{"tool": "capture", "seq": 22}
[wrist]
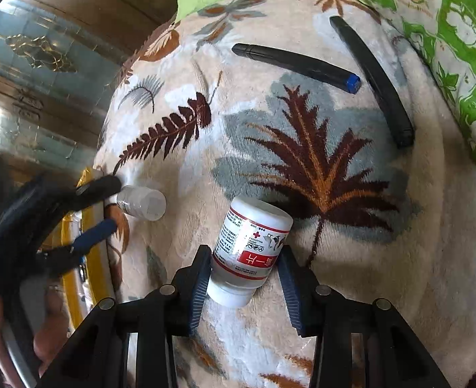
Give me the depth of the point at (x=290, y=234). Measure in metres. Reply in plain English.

In camera coordinates, the point at (x=290, y=234) has a depth of 0.117 m.

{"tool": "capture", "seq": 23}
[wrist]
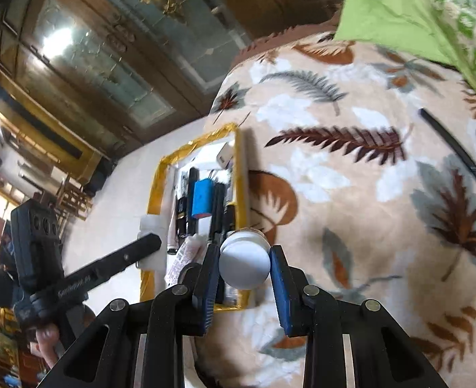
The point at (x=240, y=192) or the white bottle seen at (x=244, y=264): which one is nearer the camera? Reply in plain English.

Between the point at (x=240, y=192) and the white bottle seen at (x=244, y=264), the one closer to the camera is the white bottle seen at (x=244, y=264).

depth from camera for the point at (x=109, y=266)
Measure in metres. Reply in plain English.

The point at (x=109, y=266) lies at roughly 0.140 m from the camera.

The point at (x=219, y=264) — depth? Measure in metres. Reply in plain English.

The range from the camera to the point at (x=219, y=264) is 0.109 m.

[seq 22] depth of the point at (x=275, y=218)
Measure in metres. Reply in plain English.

Seen from the camera, the point at (x=275, y=218) lies at a depth of 0.097 m.

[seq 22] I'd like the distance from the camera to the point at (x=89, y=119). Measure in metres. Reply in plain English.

The point at (x=89, y=119) appears at a camera distance of 1.065 m.

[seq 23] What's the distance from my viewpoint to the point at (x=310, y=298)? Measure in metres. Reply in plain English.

The estimated depth of the point at (x=310, y=298) from the camera is 0.078 m.

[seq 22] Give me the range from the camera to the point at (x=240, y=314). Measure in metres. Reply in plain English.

Looking through the camera, the point at (x=240, y=314) is about 0.120 m away.

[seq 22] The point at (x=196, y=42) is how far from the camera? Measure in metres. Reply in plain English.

The camera sees the point at (x=196, y=42) at a depth of 0.233 m.

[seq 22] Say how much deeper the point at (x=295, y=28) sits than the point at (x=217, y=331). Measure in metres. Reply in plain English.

The point at (x=295, y=28) sits deeper in the scene than the point at (x=217, y=331), by 0.024 m.

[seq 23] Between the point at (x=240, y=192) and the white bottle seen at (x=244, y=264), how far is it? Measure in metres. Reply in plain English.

distance from the white bottle seen at (x=244, y=264) to the point at (x=240, y=192) is roughly 0.164 m

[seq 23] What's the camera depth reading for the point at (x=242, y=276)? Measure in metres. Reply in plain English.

The range from the camera to the point at (x=242, y=276) is 0.110 m.

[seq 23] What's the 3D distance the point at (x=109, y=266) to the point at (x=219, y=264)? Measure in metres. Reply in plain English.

As the crow flies, the point at (x=109, y=266) to the point at (x=219, y=264) is 0.103 m.

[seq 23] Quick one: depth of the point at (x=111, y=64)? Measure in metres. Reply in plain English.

The camera is separated from the point at (x=111, y=64) by 1.073 m.

